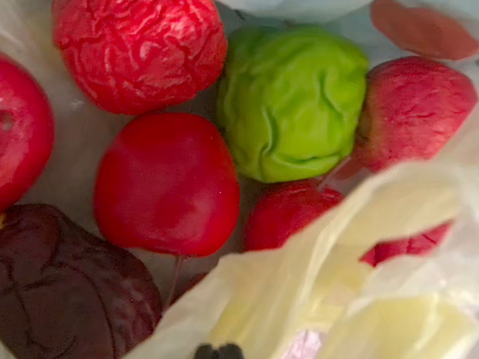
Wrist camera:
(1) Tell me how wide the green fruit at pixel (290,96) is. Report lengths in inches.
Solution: ~2.2 inches
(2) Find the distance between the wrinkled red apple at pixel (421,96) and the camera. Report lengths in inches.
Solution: ~6.8 inches
